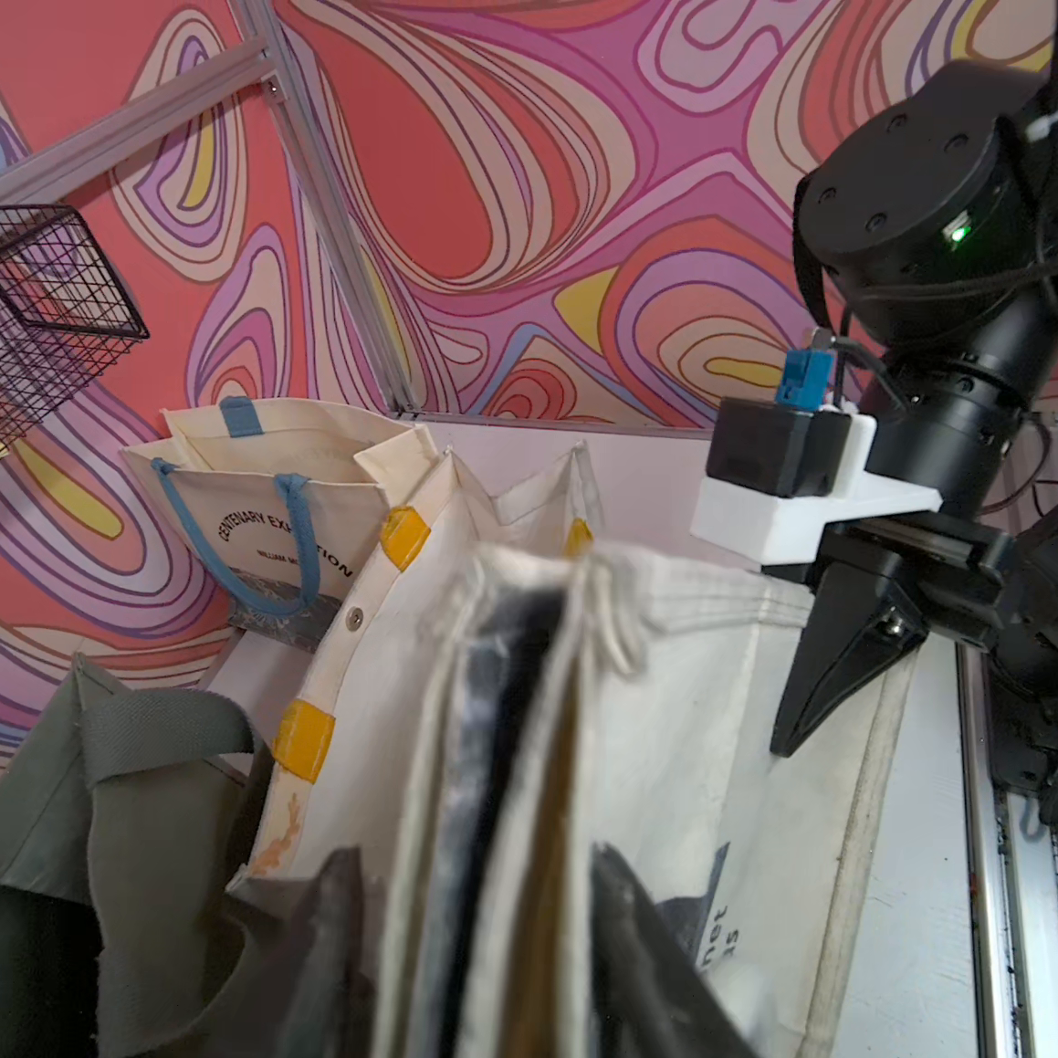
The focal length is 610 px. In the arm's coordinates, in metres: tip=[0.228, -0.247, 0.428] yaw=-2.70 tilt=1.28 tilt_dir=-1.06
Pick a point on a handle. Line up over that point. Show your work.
Handle: pixel (292, 485)
Going straight down, the gripper lands at: (470, 884)
Offset right in the image ≈ -0.186 m
Offset up in the image ≈ 0.349 m
Image right, in the arm's axes = (cos(yaw), sin(yaw)) = (cos(-2.70), sin(-2.70)) = (-0.904, -0.427)
Image up, in the arm's axes = (-sin(yaw), cos(yaw)) = (0.427, -0.904)
Move = offset right · image right + offset up · image up = -0.186 · (-0.904, -0.427) + 0.349 · (0.427, -0.904) = (0.317, -0.236) m
New position = tip + move = (0.228, -0.247) + (0.317, -0.236) = (0.545, -0.483) m
Length of the move = √(0.317² + (-0.236)²) = 0.395 m
Lined up already (within 0.02 m)? 0.395 ≥ 0.02, so no
